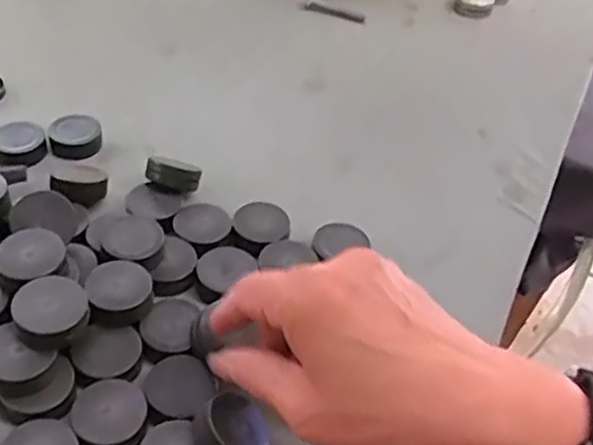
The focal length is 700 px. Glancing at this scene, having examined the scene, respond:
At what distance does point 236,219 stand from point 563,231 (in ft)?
2.115

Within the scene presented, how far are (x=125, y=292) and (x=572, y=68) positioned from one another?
1.421 feet

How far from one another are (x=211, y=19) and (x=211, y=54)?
0.051m

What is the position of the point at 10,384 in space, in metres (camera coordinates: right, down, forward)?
(-0.126, 0.071, 0.302)

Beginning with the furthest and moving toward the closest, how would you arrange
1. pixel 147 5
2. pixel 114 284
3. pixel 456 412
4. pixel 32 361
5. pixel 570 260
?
pixel 570 260 > pixel 147 5 > pixel 114 284 > pixel 32 361 > pixel 456 412

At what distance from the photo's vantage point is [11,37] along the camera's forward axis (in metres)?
0.533

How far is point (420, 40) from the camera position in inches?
24.29

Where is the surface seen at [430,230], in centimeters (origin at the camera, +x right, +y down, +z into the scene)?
(8.2, 0.5, 43.3)

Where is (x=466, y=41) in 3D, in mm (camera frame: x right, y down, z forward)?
(148, -157, 617)

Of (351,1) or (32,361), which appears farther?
(351,1)

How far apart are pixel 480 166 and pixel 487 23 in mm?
208

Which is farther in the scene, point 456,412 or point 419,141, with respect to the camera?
point 419,141

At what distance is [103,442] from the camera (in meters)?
0.298

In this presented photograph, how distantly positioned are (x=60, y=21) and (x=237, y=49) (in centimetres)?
14.5

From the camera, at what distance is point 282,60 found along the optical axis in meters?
0.562

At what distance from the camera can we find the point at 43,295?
31.7cm

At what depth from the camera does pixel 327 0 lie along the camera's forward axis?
63.0 centimetres

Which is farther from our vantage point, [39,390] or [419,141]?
[419,141]

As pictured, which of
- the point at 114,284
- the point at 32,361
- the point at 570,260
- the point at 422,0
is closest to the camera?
the point at 32,361

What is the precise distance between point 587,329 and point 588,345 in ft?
0.195

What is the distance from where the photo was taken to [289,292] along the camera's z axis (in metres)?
0.261

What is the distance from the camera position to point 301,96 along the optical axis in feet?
1.748

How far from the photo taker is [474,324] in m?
0.409
